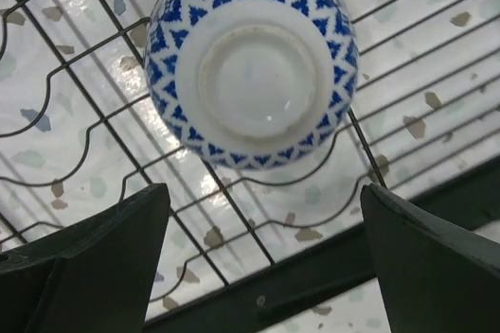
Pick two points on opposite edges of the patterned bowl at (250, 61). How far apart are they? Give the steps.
Real size ≈ 9.7 cm
Edges: (145, 57), (356, 57)
Size in the image = 356 - 145 = 211 px
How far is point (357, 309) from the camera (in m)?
0.305
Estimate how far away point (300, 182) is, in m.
0.260
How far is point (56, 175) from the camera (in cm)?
24.4
